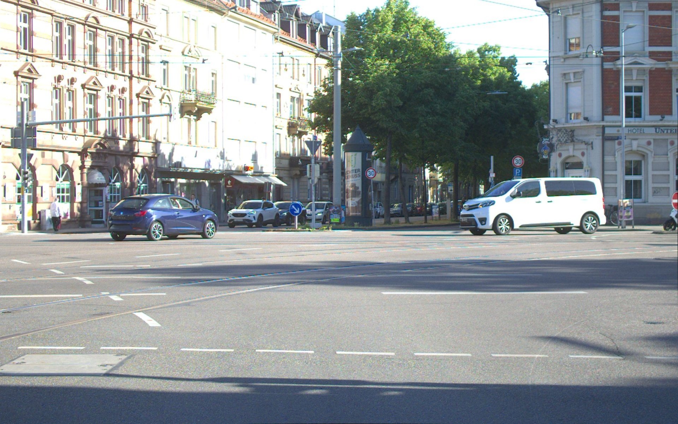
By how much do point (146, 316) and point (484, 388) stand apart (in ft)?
18.6

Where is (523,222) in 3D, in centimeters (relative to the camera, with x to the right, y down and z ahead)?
(610, 49, 3940)

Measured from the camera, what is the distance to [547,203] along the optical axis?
39630 millimetres

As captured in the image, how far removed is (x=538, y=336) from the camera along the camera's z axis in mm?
12298

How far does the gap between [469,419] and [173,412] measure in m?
1.98

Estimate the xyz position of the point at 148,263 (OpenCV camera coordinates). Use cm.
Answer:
(-365, 108, 2351)

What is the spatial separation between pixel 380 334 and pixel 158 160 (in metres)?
63.8

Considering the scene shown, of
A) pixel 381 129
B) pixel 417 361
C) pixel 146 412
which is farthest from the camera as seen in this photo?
pixel 381 129

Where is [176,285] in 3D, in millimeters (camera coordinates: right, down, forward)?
(-2392, 1158, 18078)

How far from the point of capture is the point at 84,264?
23.5m

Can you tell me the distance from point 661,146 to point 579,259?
34.9m

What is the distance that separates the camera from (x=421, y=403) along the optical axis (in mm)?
8558

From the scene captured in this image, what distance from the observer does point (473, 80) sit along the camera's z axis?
6895 centimetres

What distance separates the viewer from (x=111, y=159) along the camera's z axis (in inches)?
2722

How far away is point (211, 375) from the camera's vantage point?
31.4 ft

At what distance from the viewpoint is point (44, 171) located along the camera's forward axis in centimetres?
6277

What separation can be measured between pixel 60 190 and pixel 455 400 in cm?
5719

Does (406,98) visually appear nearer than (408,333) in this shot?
No

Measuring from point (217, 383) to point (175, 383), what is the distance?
0.33m

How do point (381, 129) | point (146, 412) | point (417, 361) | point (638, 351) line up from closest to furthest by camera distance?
point (146, 412) < point (417, 361) < point (638, 351) < point (381, 129)

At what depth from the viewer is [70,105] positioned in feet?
216

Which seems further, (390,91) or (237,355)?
(390,91)

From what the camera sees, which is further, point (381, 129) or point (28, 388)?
point (381, 129)
